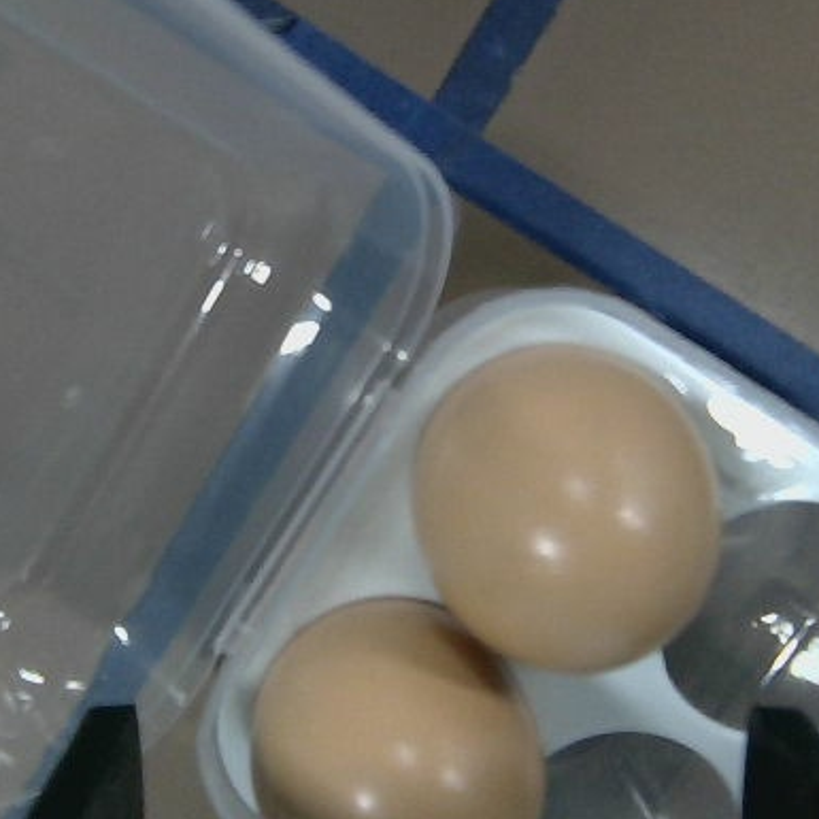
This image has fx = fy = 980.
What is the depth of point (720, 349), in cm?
17.5
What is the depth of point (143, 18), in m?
0.161
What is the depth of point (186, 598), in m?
0.180
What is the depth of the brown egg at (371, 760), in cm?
13.3
